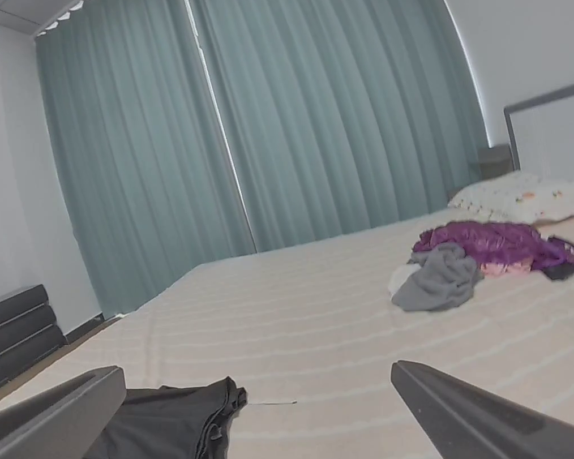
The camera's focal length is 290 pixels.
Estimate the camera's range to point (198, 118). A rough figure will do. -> Approx. 6 ft
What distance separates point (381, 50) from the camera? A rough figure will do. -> Approx. 5 ft
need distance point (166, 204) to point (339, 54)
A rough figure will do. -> Approx. 5 ft
